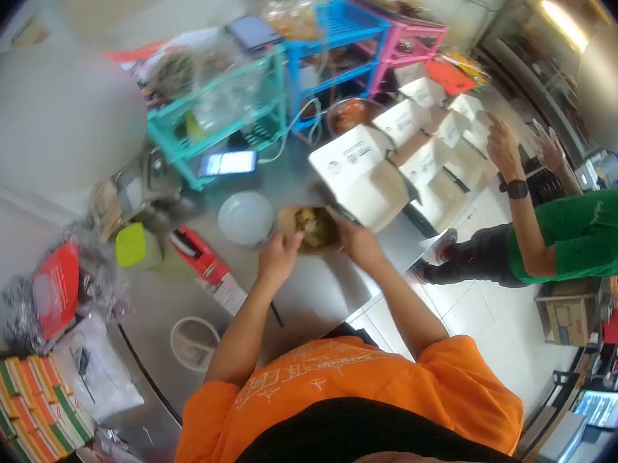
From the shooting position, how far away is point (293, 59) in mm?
390

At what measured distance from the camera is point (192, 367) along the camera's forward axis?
0.43 metres

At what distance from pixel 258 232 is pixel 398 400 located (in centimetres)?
46.5

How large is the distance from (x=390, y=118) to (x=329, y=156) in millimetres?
212

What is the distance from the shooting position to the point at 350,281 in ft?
1.87

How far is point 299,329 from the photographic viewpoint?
554 mm

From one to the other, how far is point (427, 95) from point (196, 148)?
2.438 feet

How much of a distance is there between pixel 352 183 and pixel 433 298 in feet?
5.91

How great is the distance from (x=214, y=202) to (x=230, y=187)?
0.07 meters

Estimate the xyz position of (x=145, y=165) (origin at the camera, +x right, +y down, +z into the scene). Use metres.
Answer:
(-0.445, -0.181, 0.520)

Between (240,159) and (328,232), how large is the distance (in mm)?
296

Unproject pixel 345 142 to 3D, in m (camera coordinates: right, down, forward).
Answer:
(0.093, -0.226, 0.571)

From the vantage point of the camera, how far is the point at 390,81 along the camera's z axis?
68.5 centimetres

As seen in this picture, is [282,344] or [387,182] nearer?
[282,344]

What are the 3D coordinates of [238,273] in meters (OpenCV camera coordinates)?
(-0.203, 0.121, 0.656)

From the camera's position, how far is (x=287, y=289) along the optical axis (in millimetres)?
567

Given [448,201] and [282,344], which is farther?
[448,201]

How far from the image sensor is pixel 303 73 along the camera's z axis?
0.42 m

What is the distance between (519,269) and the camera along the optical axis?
1.816 ft

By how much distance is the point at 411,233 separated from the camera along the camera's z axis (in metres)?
0.63
